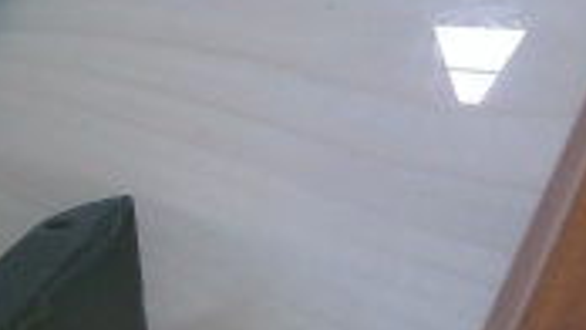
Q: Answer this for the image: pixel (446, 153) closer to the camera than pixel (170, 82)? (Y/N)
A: Y
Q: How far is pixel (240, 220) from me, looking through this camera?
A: roughly 164 mm
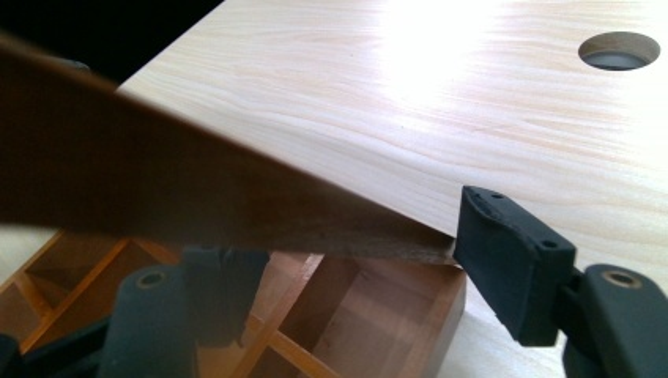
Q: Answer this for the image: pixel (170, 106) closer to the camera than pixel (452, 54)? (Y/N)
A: N
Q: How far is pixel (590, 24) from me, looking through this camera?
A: roughly 289 mm
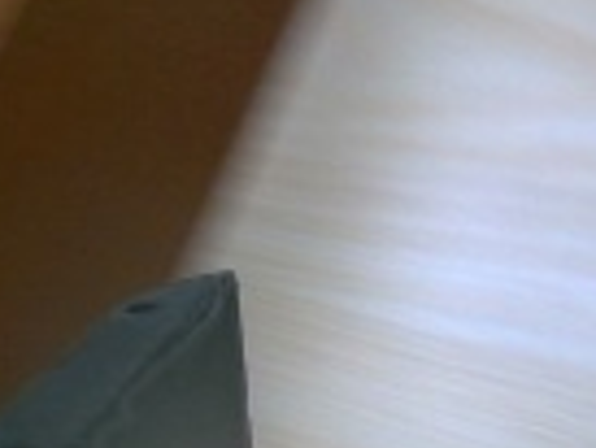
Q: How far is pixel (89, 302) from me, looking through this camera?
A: roughly 181 mm
